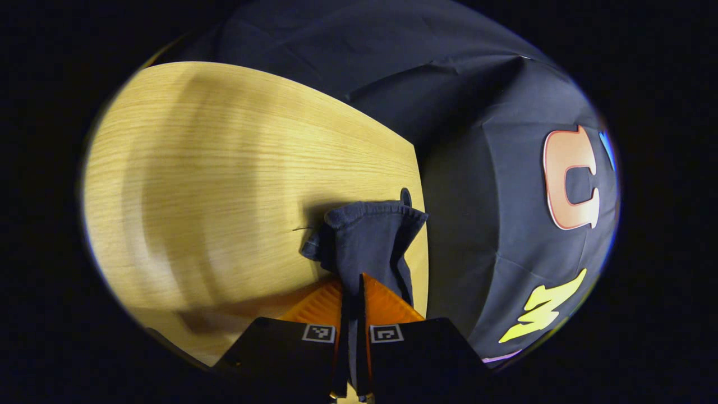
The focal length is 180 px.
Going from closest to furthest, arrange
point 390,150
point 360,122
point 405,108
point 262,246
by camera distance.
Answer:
point 262,246 < point 360,122 < point 390,150 < point 405,108

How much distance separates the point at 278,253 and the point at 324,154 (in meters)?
0.093

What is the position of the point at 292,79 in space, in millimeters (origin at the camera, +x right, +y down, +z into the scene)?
(-185, -403, 363)

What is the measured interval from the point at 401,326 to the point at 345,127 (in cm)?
19.2

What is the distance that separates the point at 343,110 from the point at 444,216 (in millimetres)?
346

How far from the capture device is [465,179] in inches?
13.78

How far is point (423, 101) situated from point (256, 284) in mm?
523

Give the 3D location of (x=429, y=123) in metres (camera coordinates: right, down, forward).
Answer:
(0.182, -0.236, 0.387)

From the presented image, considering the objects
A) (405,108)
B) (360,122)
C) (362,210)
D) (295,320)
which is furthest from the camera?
(405,108)

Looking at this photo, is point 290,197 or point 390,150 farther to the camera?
point 390,150

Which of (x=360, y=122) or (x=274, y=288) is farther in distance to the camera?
(x=360, y=122)

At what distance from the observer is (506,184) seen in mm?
293

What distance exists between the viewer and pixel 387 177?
24.8 cm

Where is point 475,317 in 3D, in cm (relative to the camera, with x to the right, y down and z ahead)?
(34.5, 37.2, 33.8)

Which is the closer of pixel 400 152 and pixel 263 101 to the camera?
pixel 263 101

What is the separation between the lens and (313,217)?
5.11 inches

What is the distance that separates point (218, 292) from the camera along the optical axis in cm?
6.5

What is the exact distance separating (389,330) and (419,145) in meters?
0.446

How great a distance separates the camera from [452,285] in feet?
1.270

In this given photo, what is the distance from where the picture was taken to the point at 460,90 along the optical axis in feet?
1.023

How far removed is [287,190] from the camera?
0.365ft

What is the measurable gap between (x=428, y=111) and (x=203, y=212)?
495 mm

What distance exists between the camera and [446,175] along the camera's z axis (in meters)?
0.377
